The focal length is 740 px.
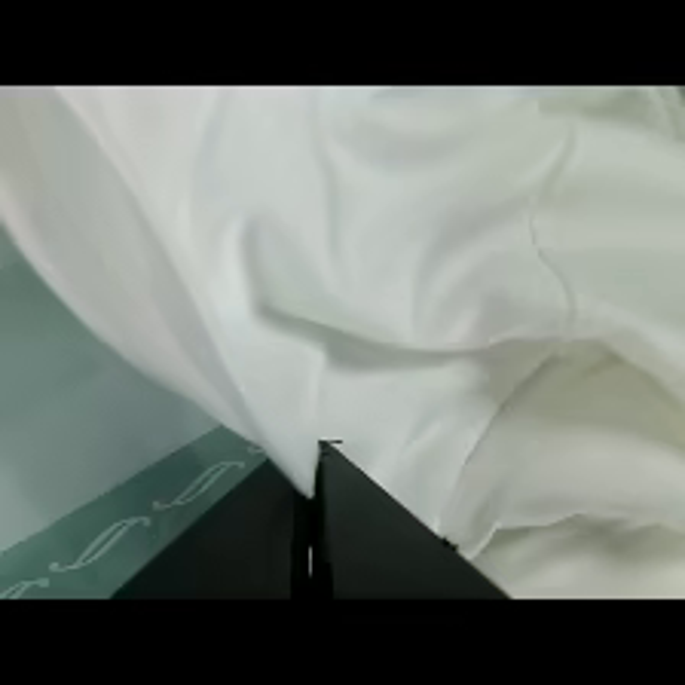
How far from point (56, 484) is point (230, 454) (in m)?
0.06

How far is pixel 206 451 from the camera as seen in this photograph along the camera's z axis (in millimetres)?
233

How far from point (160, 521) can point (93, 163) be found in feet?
0.39

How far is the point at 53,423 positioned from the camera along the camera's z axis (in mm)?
197

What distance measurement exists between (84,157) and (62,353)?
0.167 ft

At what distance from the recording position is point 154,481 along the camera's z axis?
22.7 cm

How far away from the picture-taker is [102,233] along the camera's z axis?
176 millimetres

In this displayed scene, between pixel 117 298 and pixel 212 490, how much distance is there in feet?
0.28

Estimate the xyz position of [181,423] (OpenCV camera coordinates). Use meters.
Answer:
(-0.041, 0.021, 0.222)

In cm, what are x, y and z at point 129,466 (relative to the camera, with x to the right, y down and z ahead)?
(-5.6, 3.3, 21.9)

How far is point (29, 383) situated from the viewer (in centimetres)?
18.7

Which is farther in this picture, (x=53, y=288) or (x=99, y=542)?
(x=99, y=542)

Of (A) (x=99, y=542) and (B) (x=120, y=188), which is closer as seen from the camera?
(B) (x=120, y=188)

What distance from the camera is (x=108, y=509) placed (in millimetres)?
223

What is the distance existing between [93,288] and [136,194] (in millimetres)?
26

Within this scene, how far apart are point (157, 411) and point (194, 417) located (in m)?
0.01

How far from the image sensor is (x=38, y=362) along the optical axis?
18.6cm

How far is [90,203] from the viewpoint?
0.17m

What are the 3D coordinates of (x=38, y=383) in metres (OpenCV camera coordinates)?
(-0.072, 0.008, 0.189)

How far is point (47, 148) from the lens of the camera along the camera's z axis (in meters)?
0.16
